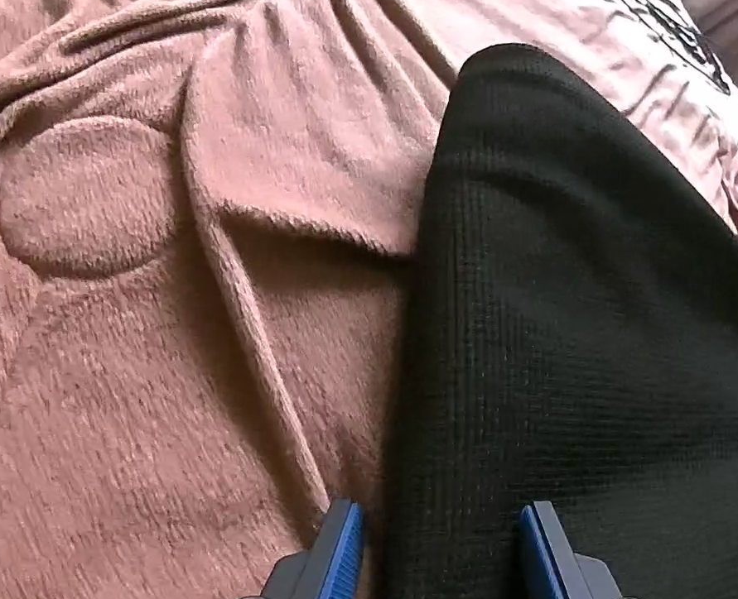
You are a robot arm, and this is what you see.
Using depth, how far is the surface at (180,505) from the brown blanket at (60,346) (mm)? Leave out the unit. Answer: 44
Depth reading at the surface at (398,524) (mm)? Leave out the unit. Answer: 103
What's the distance to the surface at (292,10) from the camera position (mm)? Leave out the unit. Answer: 193
Work out how far the brown blanket at (60,346) is from the camera's viewpoint. Measure in mm. Leave out the unit. Answer: 98
I want the depth gap: how far behind the surface at (564,269) is the surface at (430,50) (mm)? Leave out the unit. Answer: 77
